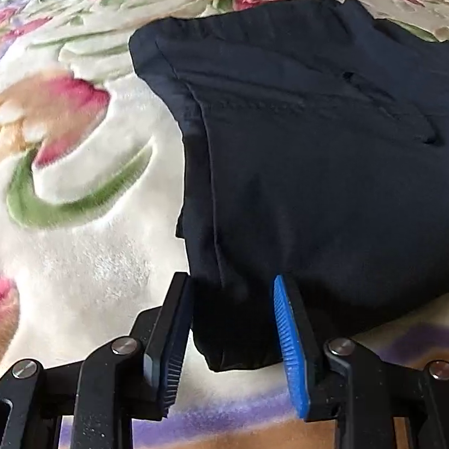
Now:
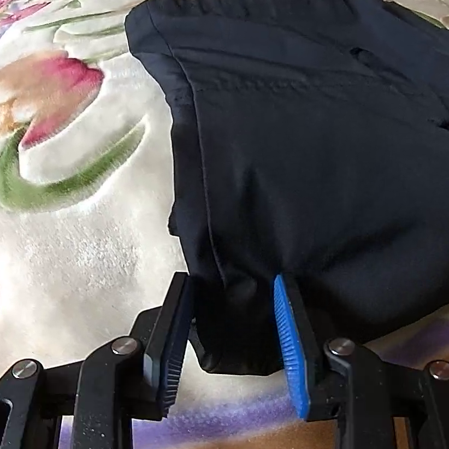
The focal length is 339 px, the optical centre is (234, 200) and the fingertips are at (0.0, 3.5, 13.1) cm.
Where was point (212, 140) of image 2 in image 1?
[218, 153]
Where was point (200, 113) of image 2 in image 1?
[208, 125]
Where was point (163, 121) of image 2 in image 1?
[169, 142]
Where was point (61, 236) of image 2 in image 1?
[78, 252]
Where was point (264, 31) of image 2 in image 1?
[263, 55]
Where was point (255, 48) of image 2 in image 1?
[253, 73]
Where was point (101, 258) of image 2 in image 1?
[117, 272]
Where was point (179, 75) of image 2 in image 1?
[186, 94]
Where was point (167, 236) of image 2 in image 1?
[176, 248]
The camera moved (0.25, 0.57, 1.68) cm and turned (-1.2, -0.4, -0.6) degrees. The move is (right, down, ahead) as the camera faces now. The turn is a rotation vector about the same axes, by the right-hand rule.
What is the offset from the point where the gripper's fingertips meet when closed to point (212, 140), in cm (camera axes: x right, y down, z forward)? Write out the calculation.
Same point in image 1: (218, 153)
Lens distortion: small
Corrected for the turn = (218, 153) rotated by (1.2, 0.4, 0.6) degrees = (221, 146)
Disparity in x = 221 - 212 = 9 px, too small to triangulate
Depth by eye ≈ 15.2 cm
Right of the camera = (x - centre x) * depth / focal length = (212 - 234) * 15.2 / 339 = -1.0 cm
Down from the camera = (y - centre y) * depth / focal length = (140 - 200) * 15.2 / 339 = -2.7 cm
Offset = (right, down, depth) - fingertips = (-1.0, -2.7, 15.2) - (0.0, 3.5, 13.1) = (-1.0, -6.2, 2.1) cm
Between the fingers? no
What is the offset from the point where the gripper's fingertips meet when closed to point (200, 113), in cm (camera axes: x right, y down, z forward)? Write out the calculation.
Same point in image 1: (208, 125)
Lens distortion: too large to triangulate
Depth by eye ≈ 16.7 cm
Right of the camera ≈ -1.8 cm
Down from the camera ≈ -4.4 cm
Offset = (right, down, depth) - fingertips = (-1.8, -4.4, 16.7) - (0.0, 3.5, 13.1) = (-1.8, -7.9, 3.6) cm
Between the fingers? no
